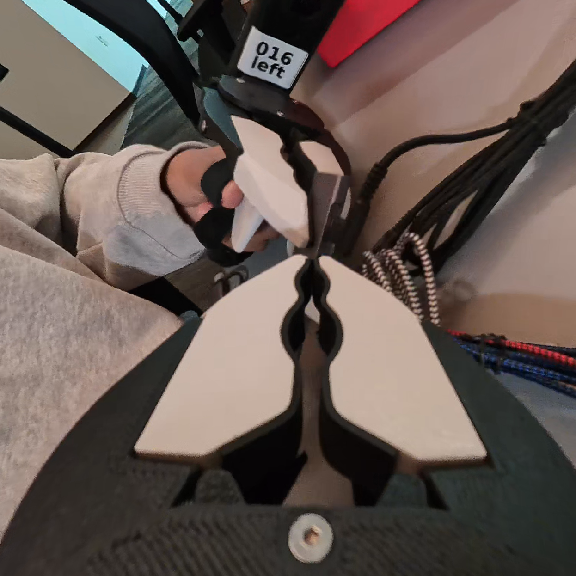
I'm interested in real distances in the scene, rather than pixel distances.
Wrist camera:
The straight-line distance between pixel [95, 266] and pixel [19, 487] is 18 centimeters.
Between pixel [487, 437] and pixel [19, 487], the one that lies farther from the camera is pixel [19, 487].
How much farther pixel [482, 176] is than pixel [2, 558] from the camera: 12 centimeters.
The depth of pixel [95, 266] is 35 centimeters.
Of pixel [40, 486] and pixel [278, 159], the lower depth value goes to pixel [40, 486].
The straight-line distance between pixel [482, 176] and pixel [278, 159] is 10 centimeters.
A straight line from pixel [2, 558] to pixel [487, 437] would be 8 centimeters long.
